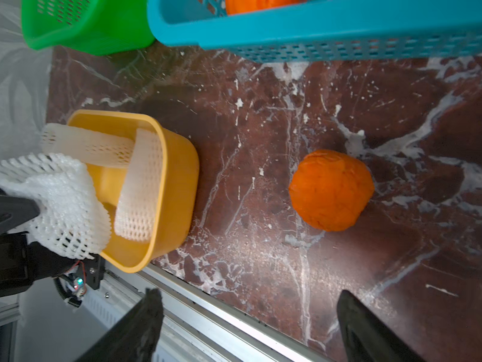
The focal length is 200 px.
| fingers closest to the bright orange located at (331, 189) or the teal basket located at (313, 30) | bright orange |
| jaw alignment to the green basket located at (94, 26) (centimeters; use signs: + is left and up) | (+18.4, +13.4) |
| the green basket located at (94, 26) forward separation from fingertips along the tool axis (centimeters) | 22.9 |
